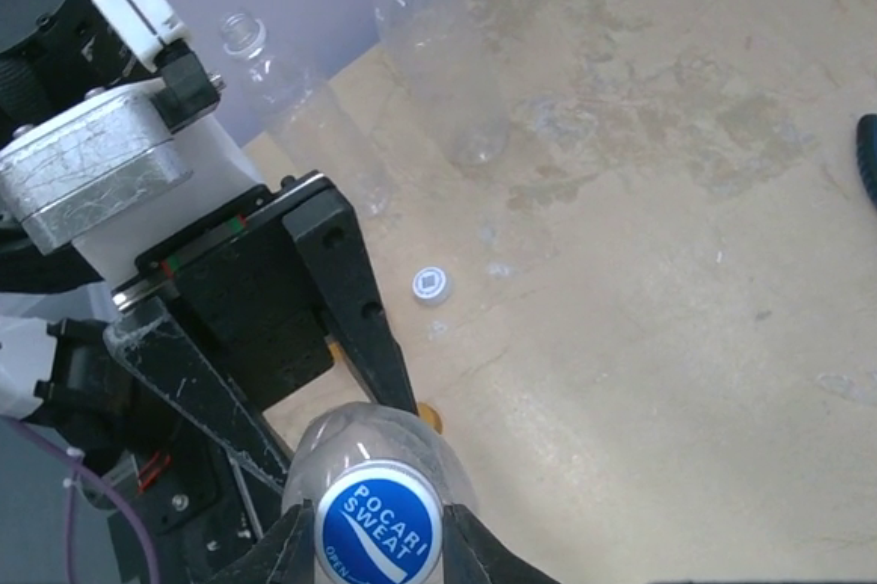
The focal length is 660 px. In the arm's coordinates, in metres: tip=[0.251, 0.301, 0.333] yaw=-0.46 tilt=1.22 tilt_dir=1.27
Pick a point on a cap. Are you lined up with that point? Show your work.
Cap: pixel (376, 539)
Spot straight below the gripper: (379, 519)
Offset right in the picture ~ 0.003 m
Offset up in the picture ~ -0.005 m
Picture right, in the arm's axes = (cos(yaw), sin(yaw)) = (cos(-0.46), sin(-0.46)) = (0.896, -0.444)
Picture up, in the arm's axes = (-sin(yaw), cos(yaw)) = (0.444, 0.896)
Move = offset right * picture right + offset up * picture up = 0.003 * (0.896, -0.444) + (-0.005) * (0.444, 0.896) = (0.000, -0.006) m
New position = tip + move = (0.251, 0.301) + (0.000, -0.006) = (0.251, 0.295) m
Length of the move = sqrt(0.000**2 + (-0.006)**2) = 0.006 m
Lined up (within 0.02 m)? 0.006 < 0.02, so yes
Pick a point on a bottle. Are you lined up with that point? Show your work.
Bottle: pixel (310, 127)
Spot straight below the gripper: (379, 519)
Offset right in the picture ~ -0.143 m
Offset up in the picture ~ 0.352 m
Picture right, in the arm's axes = (cos(yaw), sin(yaw)) = (cos(-0.46), sin(-0.46)) = (0.896, -0.444)
Picture up, in the arm's axes = (-sin(yaw), cos(yaw)) = (0.444, 0.896)
Move = offset right * picture right + offset up * picture up = -0.143 * (0.896, -0.444) + 0.352 * (0.444, 0.896) = (0.028, 0.379) m
New position = tip + move = (0.251, 0.301) + (0.028, 0.379) = (0.279, 0.680) m
Length of the move = sqrt(0.028**2 + 0.379**2) = 0.380 m
Lined up (within 0.02 m)? 0.380 >= 0.02, so no
